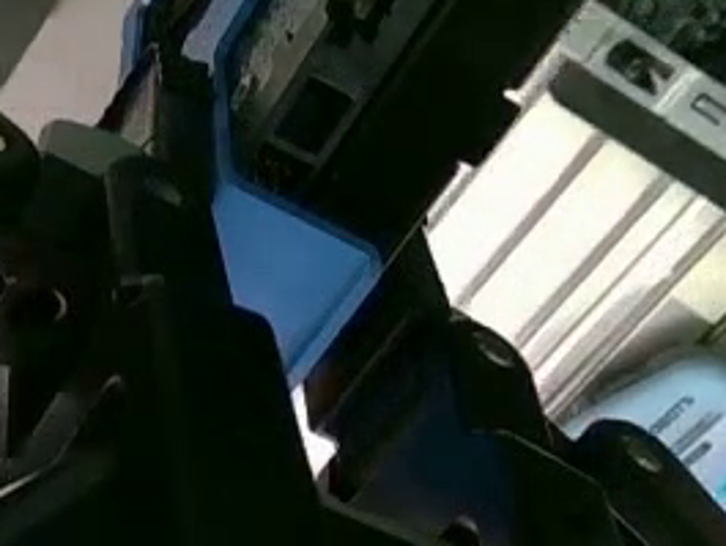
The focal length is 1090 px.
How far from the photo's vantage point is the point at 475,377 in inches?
4.77

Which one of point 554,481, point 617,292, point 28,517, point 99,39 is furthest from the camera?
point 617,292

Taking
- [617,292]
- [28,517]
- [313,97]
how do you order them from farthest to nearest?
[617,292], [313,97], [28,517]

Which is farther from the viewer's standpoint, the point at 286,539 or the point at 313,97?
the point at 313,97

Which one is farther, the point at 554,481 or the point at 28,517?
the point at 554,481

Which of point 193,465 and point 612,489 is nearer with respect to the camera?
point 193,465

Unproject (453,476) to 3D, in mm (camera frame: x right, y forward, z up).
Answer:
(9, 111, -20)

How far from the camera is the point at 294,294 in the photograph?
5.03 inches

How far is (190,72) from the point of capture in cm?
14.5

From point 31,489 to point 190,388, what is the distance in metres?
0.014

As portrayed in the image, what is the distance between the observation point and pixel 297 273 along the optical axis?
0.126 m

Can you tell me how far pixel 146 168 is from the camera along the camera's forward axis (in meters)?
0.113

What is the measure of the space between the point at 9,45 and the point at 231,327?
322 millimetres

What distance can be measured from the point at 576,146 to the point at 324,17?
1.358ft

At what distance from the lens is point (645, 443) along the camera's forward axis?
0.129 meters

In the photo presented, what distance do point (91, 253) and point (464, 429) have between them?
0.041 meters

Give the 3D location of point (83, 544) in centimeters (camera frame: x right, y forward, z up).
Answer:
(-1.9, 7.4, -1.9)

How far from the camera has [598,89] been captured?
349mm

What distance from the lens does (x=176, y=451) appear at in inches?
3.03

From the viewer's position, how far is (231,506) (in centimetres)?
7.5

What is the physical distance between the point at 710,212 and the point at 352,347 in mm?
441

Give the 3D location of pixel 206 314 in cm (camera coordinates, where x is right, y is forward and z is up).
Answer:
(-1.3, 9.2, -0.4)
